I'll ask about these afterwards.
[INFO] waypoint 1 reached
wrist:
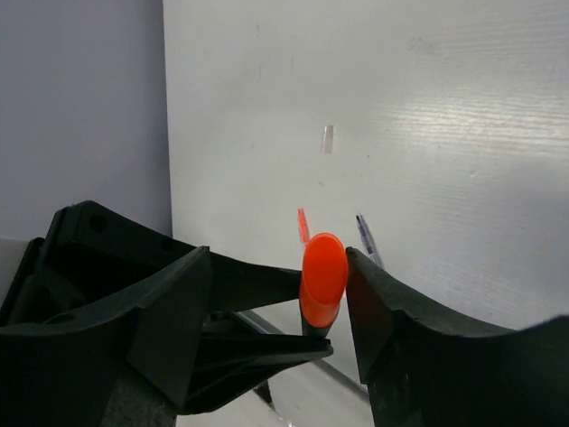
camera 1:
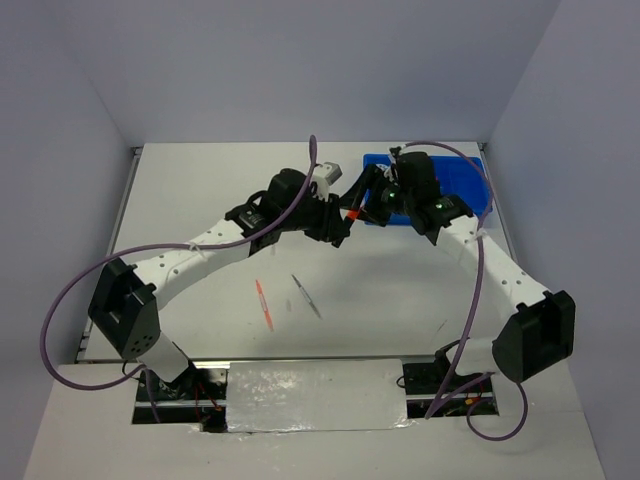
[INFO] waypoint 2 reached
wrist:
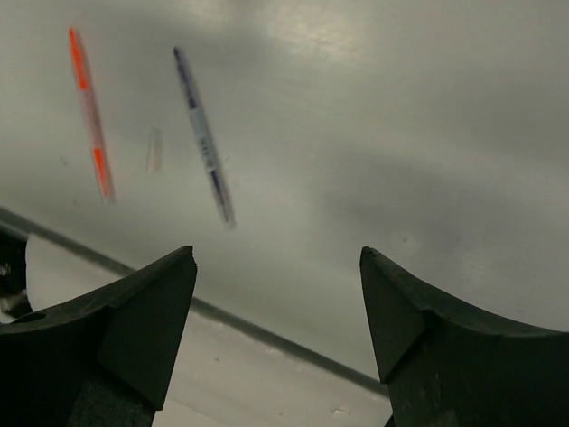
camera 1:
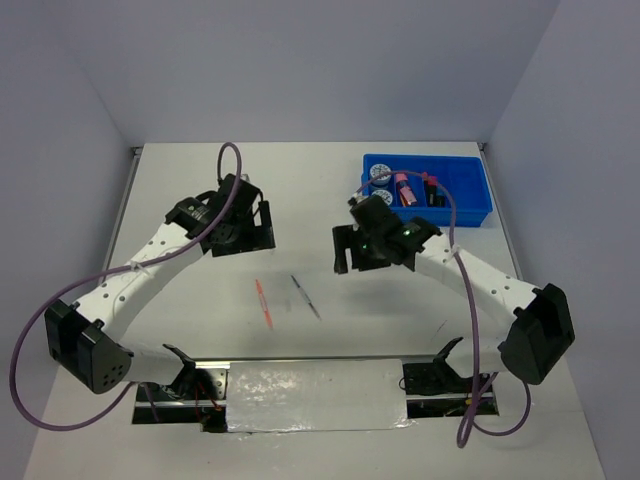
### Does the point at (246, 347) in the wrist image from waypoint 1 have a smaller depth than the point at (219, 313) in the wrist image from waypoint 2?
Yes

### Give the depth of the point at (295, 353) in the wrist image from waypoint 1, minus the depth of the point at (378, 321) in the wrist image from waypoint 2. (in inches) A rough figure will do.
2 in

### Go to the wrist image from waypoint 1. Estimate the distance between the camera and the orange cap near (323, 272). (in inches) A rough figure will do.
5 in

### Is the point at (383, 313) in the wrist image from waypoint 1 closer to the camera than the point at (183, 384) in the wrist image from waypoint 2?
Yes

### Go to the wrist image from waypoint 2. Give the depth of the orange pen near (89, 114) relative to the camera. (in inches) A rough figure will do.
12 in

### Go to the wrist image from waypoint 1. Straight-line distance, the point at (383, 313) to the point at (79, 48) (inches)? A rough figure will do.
30 in

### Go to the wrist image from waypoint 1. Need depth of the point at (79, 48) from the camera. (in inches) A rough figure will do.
25 in

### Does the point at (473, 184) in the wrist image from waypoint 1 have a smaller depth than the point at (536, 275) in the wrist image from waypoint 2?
No

